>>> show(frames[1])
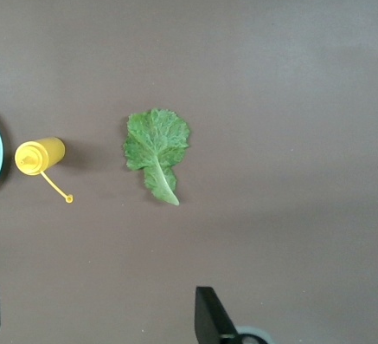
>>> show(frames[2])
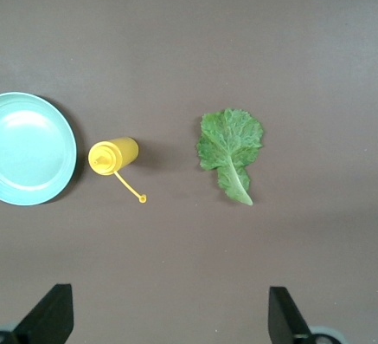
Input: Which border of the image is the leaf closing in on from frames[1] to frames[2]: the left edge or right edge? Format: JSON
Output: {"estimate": "right edge"}
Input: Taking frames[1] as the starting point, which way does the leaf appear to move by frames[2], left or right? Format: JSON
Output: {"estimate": "right"}
